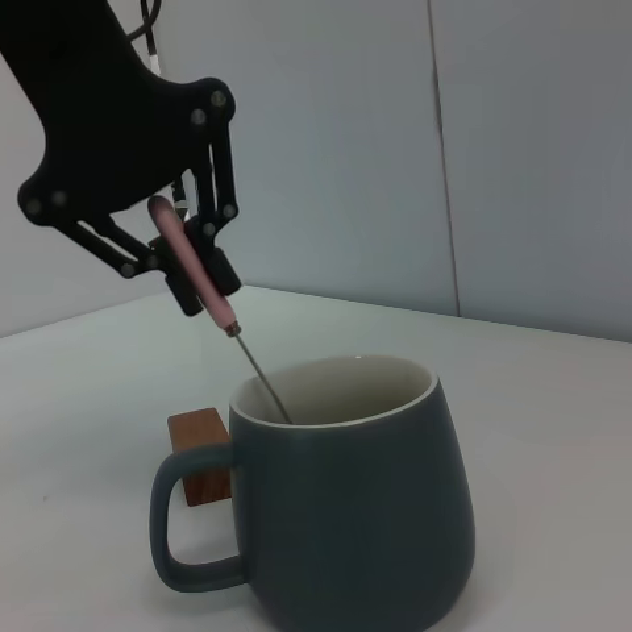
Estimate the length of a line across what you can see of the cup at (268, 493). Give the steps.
True span ≈ 12.0 cm
Edge pixels: (152, 493), (469, 493)
Span in the image = 469 − 152 = 317 px
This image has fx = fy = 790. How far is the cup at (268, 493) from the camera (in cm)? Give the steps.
Distance = focal length × true span ÷ span in the image = 790 × 12.0 ÷ 317 = 29.9 cm
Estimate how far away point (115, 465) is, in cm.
49.2
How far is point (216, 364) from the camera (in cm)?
66.7
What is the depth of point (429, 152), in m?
0.671
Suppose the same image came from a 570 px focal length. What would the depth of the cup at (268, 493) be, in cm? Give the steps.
Distance = focal length × true span ÷ span in the image = 570 × 12.0 ÷ 317 = 21.6 cm
